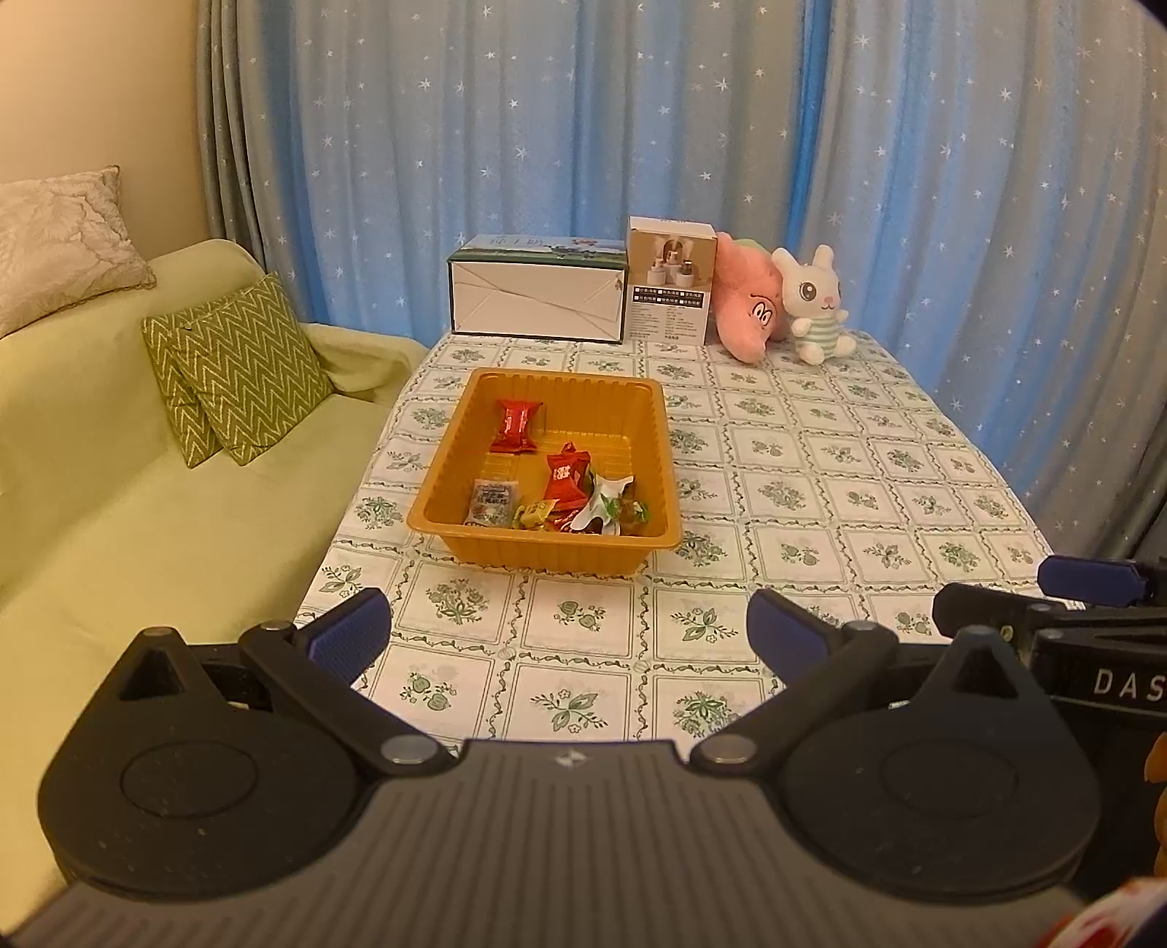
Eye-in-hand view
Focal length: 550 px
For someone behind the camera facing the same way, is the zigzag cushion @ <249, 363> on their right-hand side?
no
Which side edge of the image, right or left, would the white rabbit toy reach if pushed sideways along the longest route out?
left
